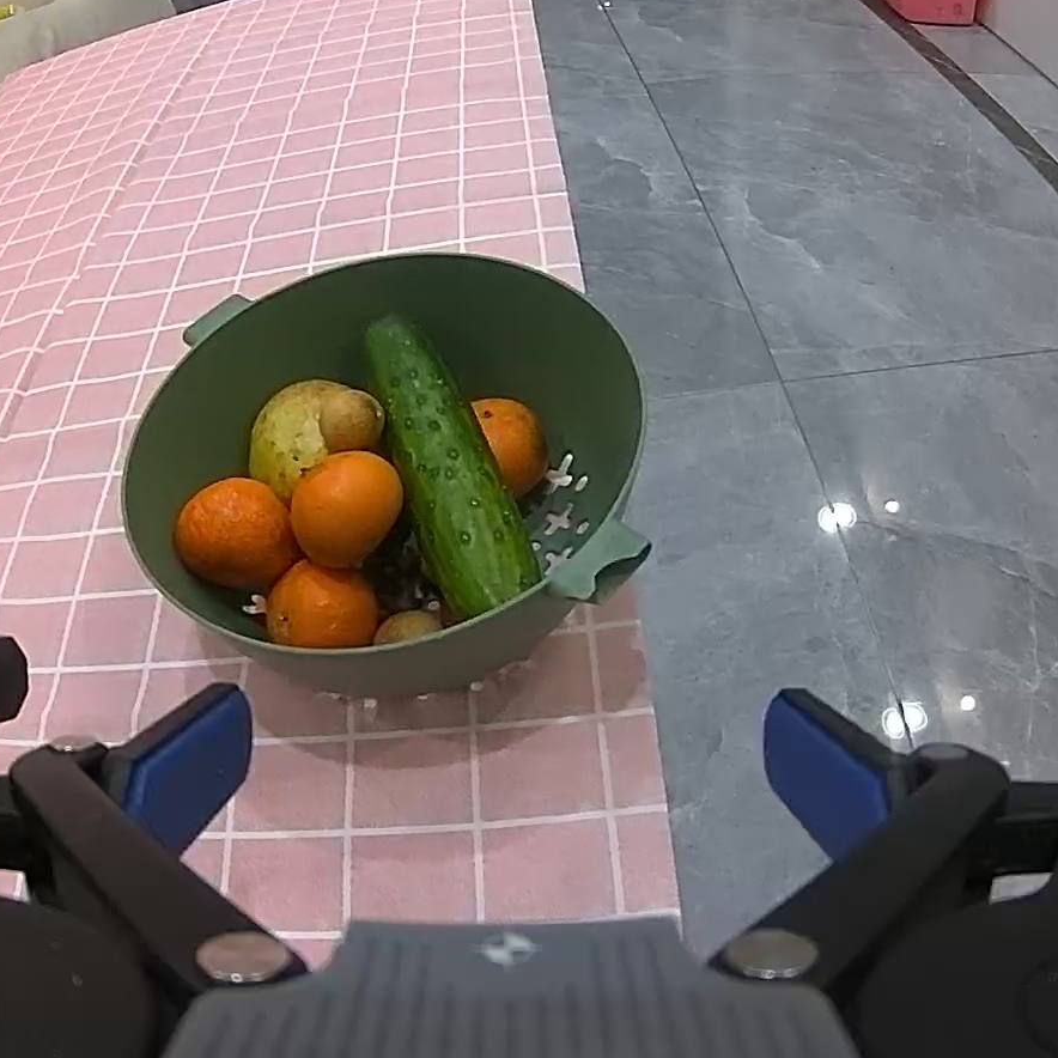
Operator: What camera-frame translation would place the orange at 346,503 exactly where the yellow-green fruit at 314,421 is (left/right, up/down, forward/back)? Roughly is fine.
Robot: 21 mm left, 32 mm up and 40 mm forward
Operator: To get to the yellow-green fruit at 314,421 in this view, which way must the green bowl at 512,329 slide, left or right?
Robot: left
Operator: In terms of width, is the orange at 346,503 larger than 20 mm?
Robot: yes
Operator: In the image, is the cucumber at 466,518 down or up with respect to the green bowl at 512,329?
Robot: down
